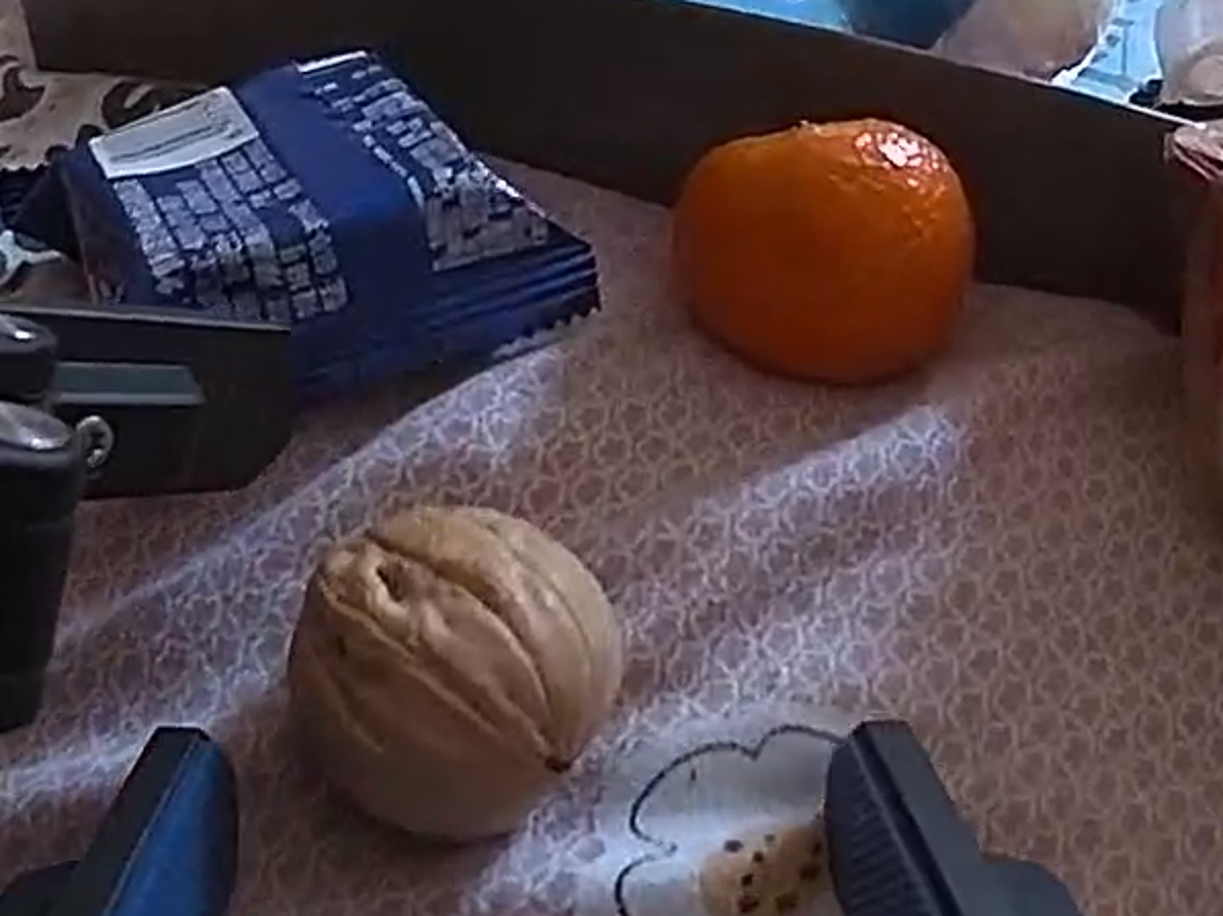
The grey box tray at column 554, row 60 doesn't move. Which direction in the frame, up or down, does the walnut have to travel to reach it? Up
Is the walnut farther from or closer to the camera than the grey box tray at column 554, row 60? State which. Closer
right or left: where does the grey box tray at column 554, row 60 have to go to get to the blue snack packet? Left
Is the 5.3 cm finger gap wide enough to fit the walnut? (yes/no) Yes
Tell me the move, in the camera's own directions (left/right, up/down, forward/back), that brings the walnut at column 453, row 664 to where the blue snack packet at column 308, row 220 is. Use cm. Roughly is fine. Left: 2 cm; up: 5 cm; forward: 4 cm
